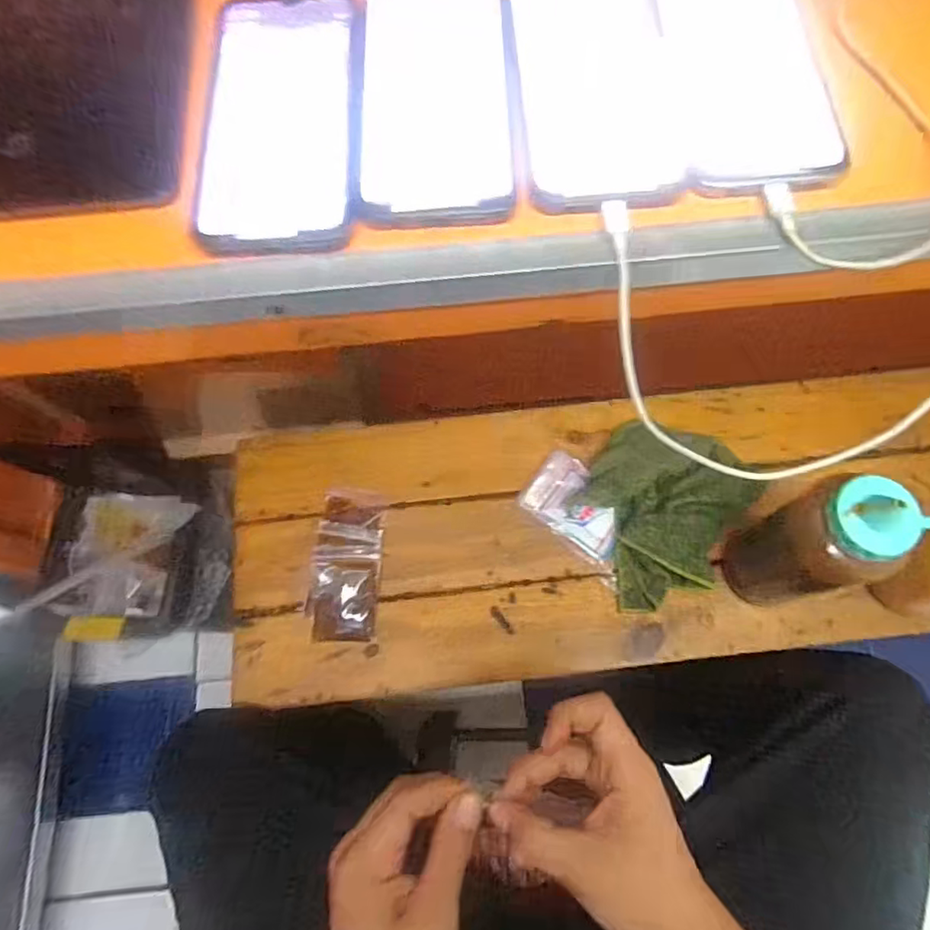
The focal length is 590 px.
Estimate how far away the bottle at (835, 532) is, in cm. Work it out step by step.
Opposite edges: (720, 558), (925, 515)
Physical span ≈ 18.2 cm
Apparent span = √((925 - 720)² + (558 - 515)²) = 209 px
Depth = focal length · physical span / apparent span = 590 · 18.2 / 209 = 51.4 cm
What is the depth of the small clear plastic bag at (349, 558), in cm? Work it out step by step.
Opposite edges: (353, 496), (337, 641)
Physical span ≈ 15.3 cm
Apparent span = √((353 - 337)² + (641 - 496)²) = 146 px
Depth = focal length · physical span / apparent span = 590 · 15.3 / 146 = 61.8 cm
